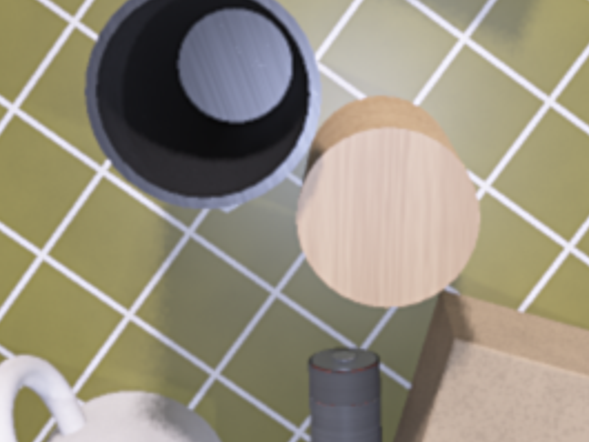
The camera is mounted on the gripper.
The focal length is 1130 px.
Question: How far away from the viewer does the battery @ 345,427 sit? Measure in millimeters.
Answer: 405 mm.

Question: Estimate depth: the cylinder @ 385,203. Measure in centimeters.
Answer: 32.9 cm.

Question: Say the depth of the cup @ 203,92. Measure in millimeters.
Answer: 403 mm.

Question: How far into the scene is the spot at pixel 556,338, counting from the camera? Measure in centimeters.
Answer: 39.7 cm.

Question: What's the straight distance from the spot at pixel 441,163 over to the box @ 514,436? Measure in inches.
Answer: 4.0 in.

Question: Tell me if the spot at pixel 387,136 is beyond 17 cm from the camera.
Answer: Yes.

